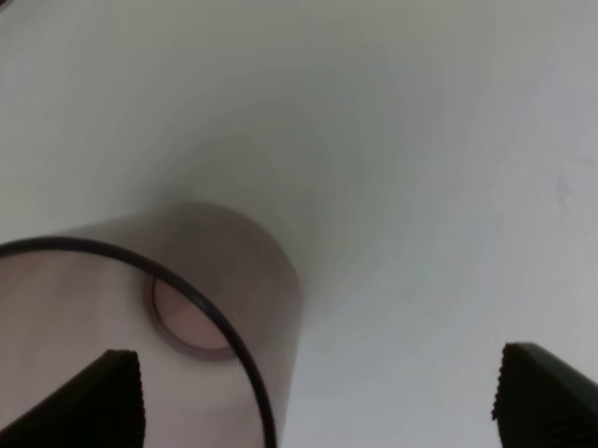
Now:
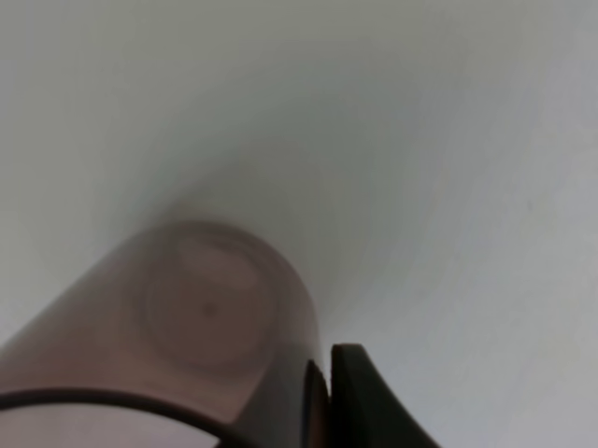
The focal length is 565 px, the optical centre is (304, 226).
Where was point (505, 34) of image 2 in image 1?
[478, 76]
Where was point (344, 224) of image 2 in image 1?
[338, 238]
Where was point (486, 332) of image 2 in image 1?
[464, 336]
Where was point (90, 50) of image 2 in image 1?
[119, 84]
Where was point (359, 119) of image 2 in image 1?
[352, 147]
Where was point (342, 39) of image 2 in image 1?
[338, 78]
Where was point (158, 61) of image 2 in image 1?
[178, 94]
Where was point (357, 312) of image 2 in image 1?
[349, 317]
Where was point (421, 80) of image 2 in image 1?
[407, 114]
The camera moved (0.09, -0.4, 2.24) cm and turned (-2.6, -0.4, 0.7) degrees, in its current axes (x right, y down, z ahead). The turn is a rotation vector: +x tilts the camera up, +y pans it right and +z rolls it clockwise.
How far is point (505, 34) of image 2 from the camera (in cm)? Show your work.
Match in image 1: (478, 76)
Lens distortion: small
With the camera's turn undone = (478, 76) rotated by (2.6, 0.4, -0.7) degrees = (483, 46)
Parallax in x = 483 − 505 = -22 px
Pixels from centre = 483 − 304 = 179 px
Depth = (focal length × move right − pixels from centre × move ahead) ÷ parallax = (565 × 0.09 − 179 × 2.24) ÷ (-22) = (50.85 − 400.96) ÷ (-22) = -350.11 ÷ (-22) = 15.9 cm
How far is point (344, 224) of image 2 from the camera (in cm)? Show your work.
Match in image 1: (338, 238)
Lens distortion: small
With the camera's turn undone = (338, 238) rotated by (2.6, 0.4, -0.7) degrees = (342, 212)
Parallax in y = 212 − 224 = -12 px
Pixels from centre = 212 − 226 = -14 px
Depth = (focal length × move down − pixels from centre × move ahead) ÷ parallax = (565 × (-0.4) − (-14) × 2.24) ÷ (-12) = (-226 − (-31.36)) ÷ (-12) = -194.64 ÷ (-12) = 16.2 cm
